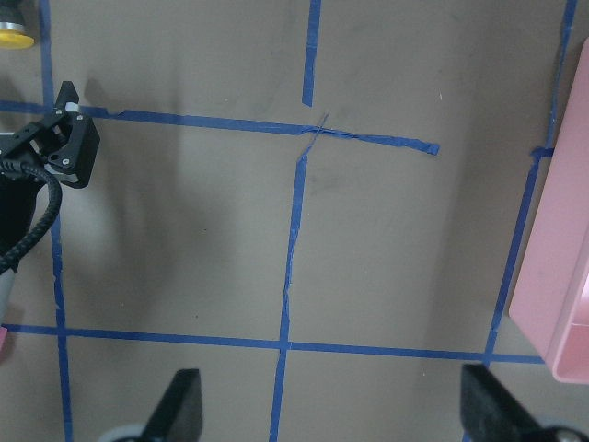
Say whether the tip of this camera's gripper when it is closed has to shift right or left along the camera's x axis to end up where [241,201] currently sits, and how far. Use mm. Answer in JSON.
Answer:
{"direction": "left", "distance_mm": 67}

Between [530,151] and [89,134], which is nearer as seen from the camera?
[89,134]

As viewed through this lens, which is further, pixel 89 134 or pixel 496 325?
pixel 496 325

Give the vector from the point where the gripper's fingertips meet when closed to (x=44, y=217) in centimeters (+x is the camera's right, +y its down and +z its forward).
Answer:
(-19.0, -6.1, 14.1)

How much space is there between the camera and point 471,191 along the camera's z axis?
43.6 cm

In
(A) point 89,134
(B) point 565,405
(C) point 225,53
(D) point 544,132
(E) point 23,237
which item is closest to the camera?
(E) point 23,237

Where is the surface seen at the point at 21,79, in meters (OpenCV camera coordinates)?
(-0.254, -0.132, 0.393)

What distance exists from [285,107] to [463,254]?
9.50 inches

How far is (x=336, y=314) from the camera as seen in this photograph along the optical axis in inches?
18.46

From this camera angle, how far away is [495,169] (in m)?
0.43

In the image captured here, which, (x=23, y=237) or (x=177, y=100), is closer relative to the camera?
(x=23, y=237)

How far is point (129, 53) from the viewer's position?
0.39 meters

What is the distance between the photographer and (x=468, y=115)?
41.4 cm

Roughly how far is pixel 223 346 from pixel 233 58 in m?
0.30

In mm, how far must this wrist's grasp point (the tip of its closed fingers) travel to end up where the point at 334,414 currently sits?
385

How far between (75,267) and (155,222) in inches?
3.93

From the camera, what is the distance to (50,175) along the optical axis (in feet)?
1.03

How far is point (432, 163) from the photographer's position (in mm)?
426

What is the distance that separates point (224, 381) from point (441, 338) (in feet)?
0.82

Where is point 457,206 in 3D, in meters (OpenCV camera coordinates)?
(0.167, -0.016, 0.440)

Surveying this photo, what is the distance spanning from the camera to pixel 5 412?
0.49 meters

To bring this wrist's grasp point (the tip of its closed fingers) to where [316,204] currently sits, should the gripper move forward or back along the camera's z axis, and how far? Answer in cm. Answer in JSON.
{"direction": "forward", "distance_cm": 27.4}

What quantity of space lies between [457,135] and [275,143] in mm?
179

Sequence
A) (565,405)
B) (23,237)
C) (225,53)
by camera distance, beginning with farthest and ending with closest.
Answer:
(565,405) > (225,53) > (23,237)

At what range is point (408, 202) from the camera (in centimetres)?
43.6

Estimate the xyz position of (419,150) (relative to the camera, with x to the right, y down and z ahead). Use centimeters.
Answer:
(12.2, -7.1, 42.2)

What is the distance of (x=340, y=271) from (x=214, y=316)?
0.474 ft
